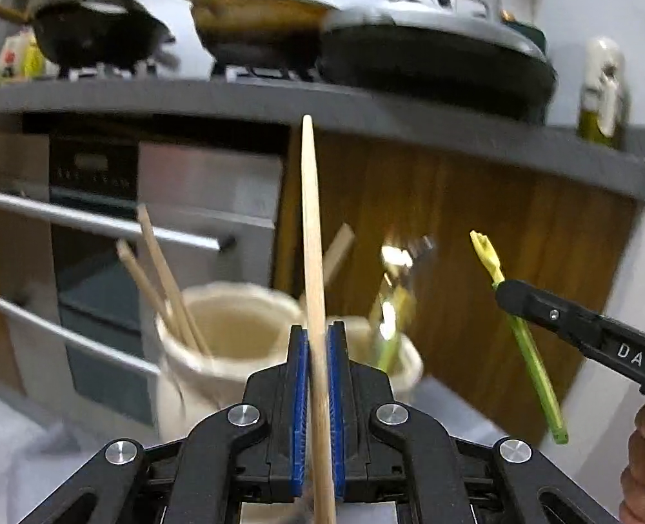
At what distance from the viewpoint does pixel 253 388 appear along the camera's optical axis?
3.77 inches

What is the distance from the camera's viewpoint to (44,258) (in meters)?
0.56

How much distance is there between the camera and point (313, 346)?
0.409 ft

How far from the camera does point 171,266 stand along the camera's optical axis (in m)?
0.51

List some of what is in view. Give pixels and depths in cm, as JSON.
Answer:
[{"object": "smaller cup", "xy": [407, 352], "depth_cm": 26.4}, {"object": "cream ceramic holder", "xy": [229, 330], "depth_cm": 23.3}]

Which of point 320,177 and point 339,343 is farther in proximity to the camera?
point 320,177

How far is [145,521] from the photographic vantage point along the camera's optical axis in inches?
2.41

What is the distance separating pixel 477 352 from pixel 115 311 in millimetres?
531

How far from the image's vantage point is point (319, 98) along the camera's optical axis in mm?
387

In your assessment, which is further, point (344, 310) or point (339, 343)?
point (344, 310)

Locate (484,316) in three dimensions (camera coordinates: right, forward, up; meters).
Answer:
(0.200, 0.460, -0.069)

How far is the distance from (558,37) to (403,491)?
89.2 cm

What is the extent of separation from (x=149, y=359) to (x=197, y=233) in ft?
0.79

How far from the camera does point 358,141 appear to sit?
42.2cm

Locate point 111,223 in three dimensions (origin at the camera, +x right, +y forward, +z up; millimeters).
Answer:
(-272, 460, 47)

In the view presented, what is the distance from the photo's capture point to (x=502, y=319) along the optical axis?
0.46 meters

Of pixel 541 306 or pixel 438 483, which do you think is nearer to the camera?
pixel 438 483

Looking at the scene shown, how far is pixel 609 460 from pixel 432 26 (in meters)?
0.54
